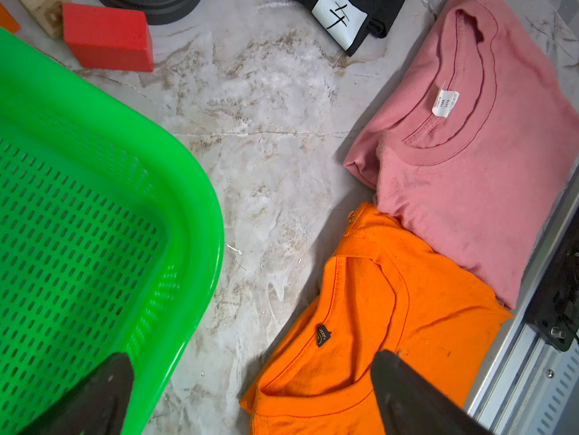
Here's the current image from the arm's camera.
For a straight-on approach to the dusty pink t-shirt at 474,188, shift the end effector 23.8 cm to the right and 0.2 cm up.
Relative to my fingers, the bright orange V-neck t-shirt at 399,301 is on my right.
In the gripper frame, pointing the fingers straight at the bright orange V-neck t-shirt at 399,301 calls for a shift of 14.3 cm to the right and 8.3 cm down.
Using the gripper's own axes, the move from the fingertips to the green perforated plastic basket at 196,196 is 3.2 cm to the left, 4.1 cm up and 6.2 cm forward.
